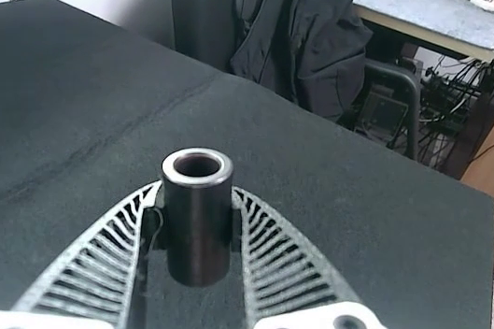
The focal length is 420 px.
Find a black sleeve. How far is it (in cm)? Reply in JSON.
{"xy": [197, 234], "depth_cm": 11.8}
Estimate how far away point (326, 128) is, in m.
0.46
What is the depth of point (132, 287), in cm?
9.0
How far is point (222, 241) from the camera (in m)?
0.12
